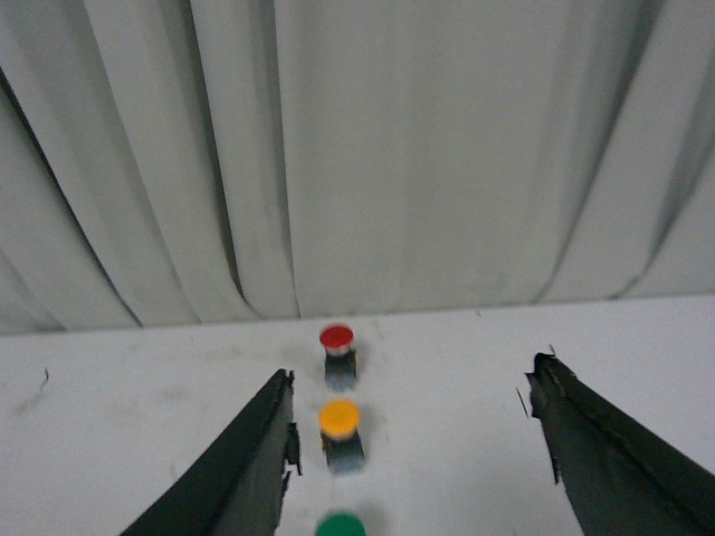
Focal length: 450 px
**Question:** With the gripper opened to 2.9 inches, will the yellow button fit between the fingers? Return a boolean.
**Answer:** True

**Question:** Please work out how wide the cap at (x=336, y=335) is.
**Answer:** Approx. 1.6 inches.

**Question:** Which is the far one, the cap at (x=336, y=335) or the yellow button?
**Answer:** The cap.

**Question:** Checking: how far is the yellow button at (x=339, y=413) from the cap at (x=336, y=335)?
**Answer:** Approx. 5.1 inches.

